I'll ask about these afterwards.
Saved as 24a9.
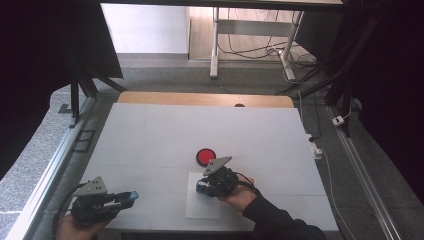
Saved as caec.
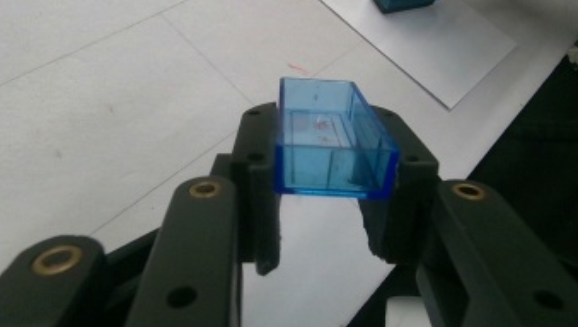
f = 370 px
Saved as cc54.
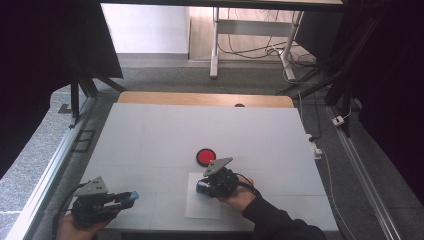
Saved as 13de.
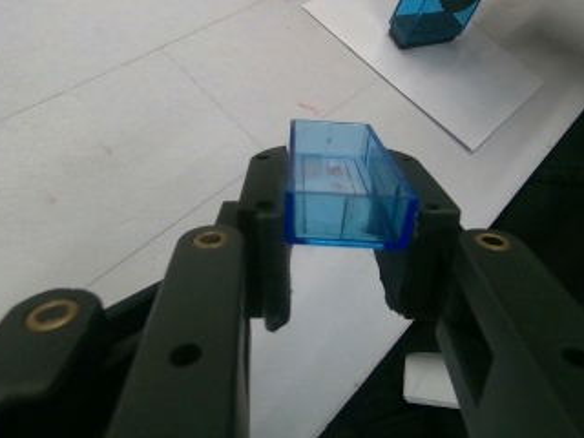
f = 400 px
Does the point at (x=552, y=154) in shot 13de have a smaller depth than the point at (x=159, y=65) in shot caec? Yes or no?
no
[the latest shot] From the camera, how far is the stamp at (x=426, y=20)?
24.8 centimetres
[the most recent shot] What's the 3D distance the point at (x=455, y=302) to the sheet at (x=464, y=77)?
23.0 centimetres
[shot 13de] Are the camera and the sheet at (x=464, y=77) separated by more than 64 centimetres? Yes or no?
no
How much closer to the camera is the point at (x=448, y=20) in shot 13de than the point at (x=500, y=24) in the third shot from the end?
4.0 centimetres
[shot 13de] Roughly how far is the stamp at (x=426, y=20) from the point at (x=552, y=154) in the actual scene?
12.5 centimetres
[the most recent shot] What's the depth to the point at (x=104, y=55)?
21.7 centimetres
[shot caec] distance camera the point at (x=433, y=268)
8.6 centimetres
